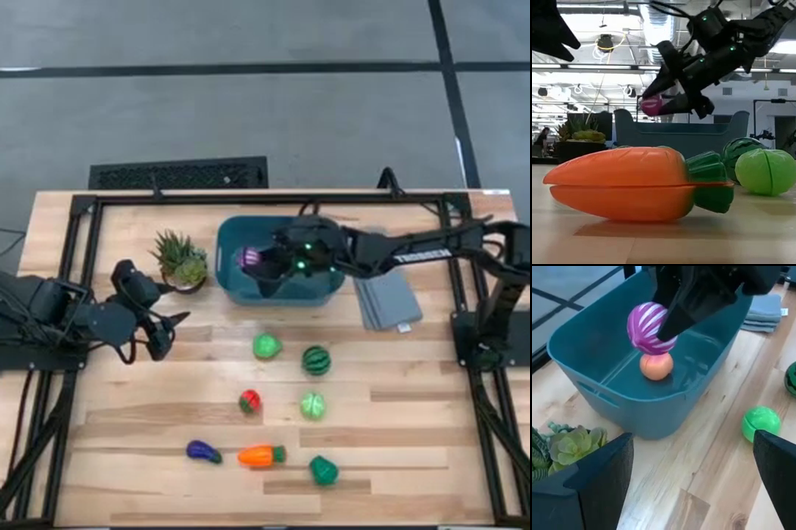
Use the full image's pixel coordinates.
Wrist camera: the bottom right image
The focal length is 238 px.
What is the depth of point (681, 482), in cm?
30.1
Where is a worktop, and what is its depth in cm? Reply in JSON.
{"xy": [728, 479], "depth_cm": 30.3}
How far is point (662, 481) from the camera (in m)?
0.30
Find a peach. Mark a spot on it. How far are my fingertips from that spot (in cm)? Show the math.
Where the fingertips would meet: pixel (692, 442), depth ≈ 11.0 cm
Peach: pixel (656, 365), depth ≈ 37.3 cm
Ahead = object depth - fingertip depth = 37.3 - 11.0 = 26.3 cm
Right of the fingertips ≈ -3.3 cm
Down from the fingertips ≈ -7.4 cm
Straight-line distance = sqrt(ahead^2 + right^2 + down^2) = sqrt(26.3^2 + (-3.3)^2 + (-7.4)^2) = 27.5 cm
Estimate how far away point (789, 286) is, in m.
0.59
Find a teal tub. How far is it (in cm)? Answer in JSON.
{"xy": [653, 409], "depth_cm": 24.6}
